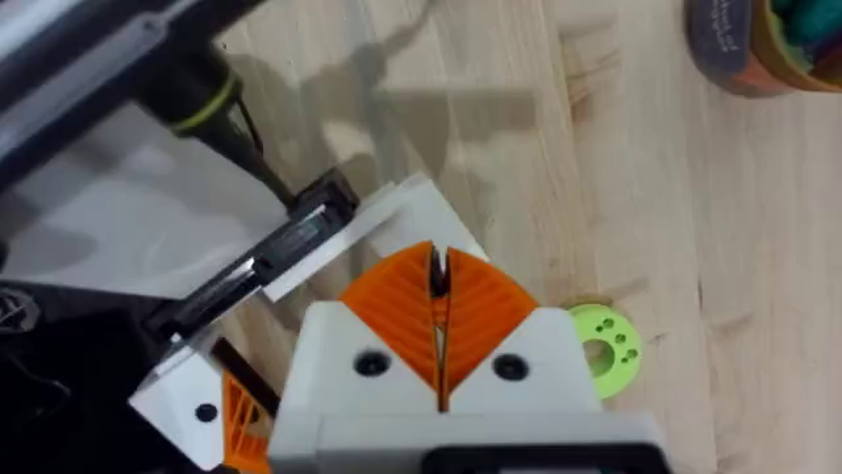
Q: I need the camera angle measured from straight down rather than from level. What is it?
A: Approximately 16 deg.
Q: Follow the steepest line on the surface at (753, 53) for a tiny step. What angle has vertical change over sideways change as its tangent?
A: Approximately 84 deg.
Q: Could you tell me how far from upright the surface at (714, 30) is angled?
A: Approximately 6 deg.
